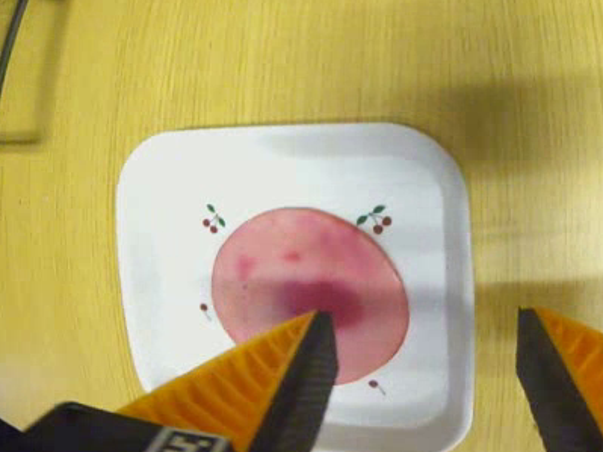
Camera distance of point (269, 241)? It's 21.7 cm away.
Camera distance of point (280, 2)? It's 20.6 cm away.
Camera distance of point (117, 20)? It's 24.7 cm away.
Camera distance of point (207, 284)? It's 23.5 cm away.
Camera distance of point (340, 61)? It's 19.8 cm away.
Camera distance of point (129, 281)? It's 25.1 cm away.
